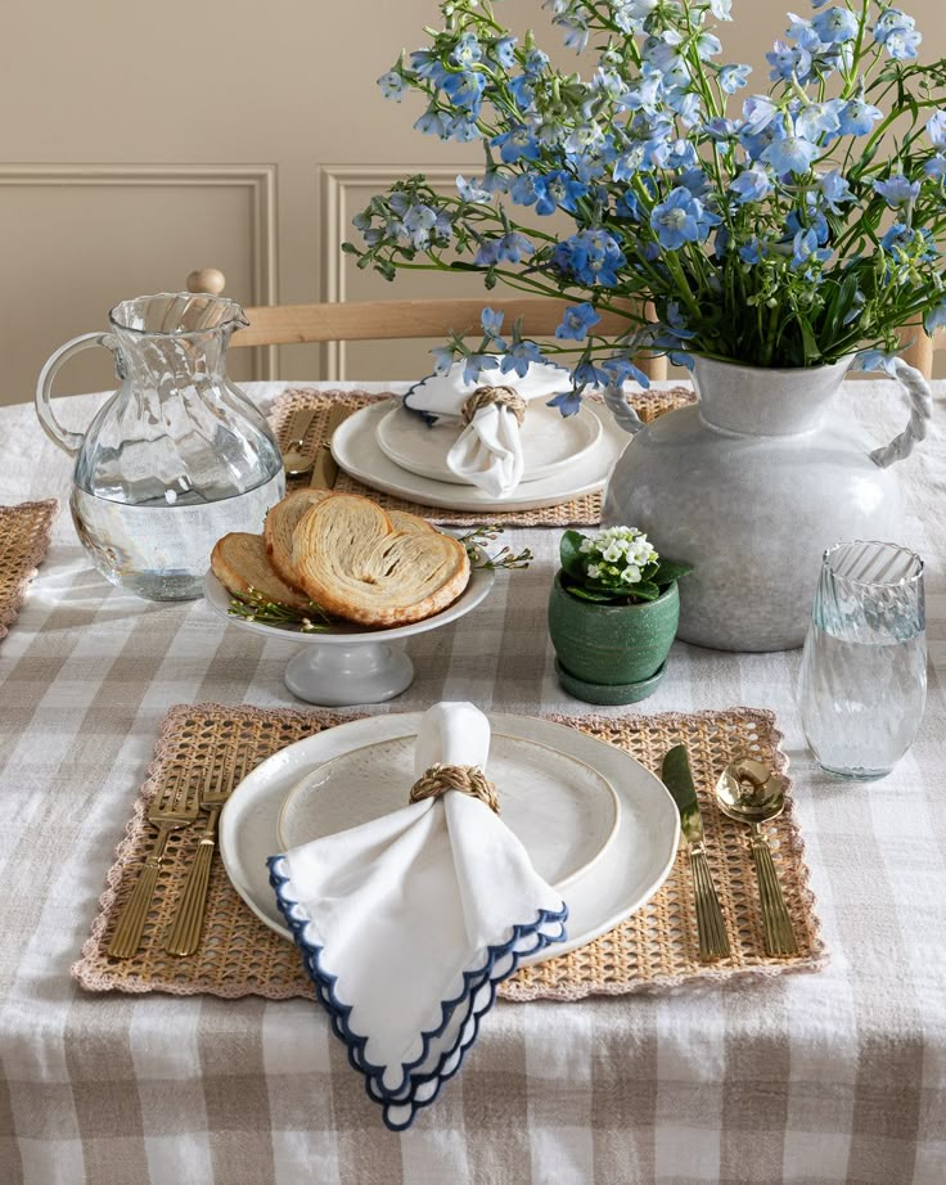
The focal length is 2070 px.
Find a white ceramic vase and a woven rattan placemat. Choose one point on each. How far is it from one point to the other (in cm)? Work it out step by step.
White ceramic vase: pixel (757, 495), depth: about 160.6 cm
Woven rattan placemat: pixel (561, 977), depth: about 128.7 cm
Gap across the image: about 35.6 cm
Depth gap = 160.6 - 128.7 = 31.9 cm
Straight-line distance = sqrt(gap across the image^2 + depth gap^2) = sqrt(35.6^2 + 31.9^2) = 47.8 cm
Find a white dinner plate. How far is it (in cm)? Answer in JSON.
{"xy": [582, 897], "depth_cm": 133.0}
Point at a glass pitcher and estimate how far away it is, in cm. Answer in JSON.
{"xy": [165, 445], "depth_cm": 169.3}
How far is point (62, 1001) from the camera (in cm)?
127.5
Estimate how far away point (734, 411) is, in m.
1.613
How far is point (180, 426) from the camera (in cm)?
169.6
